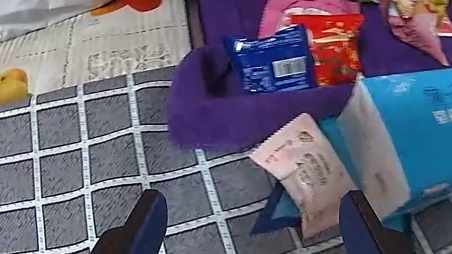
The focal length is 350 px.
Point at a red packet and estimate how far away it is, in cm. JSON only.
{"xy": [334, 48], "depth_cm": 24.4}
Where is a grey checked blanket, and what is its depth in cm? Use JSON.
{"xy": [44, 167], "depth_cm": 22.4}
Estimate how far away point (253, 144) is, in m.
0.241
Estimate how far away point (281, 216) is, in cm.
21.7
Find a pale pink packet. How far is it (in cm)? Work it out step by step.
Position in the image: (305, 173)
Endpoints: (286, 191), (338, 155)
Size in pixels = sqrt((338 - 286)^2 + (191 - 155)^2) = 63 px
Physical size ≈ 4.2 cm
Depth = focal length * physical size / size in pixels = 350 * 4.2 / 63 = 23.3 cm
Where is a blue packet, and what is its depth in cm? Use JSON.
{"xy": [271, 65], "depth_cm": 24.7}
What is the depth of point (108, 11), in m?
0.343
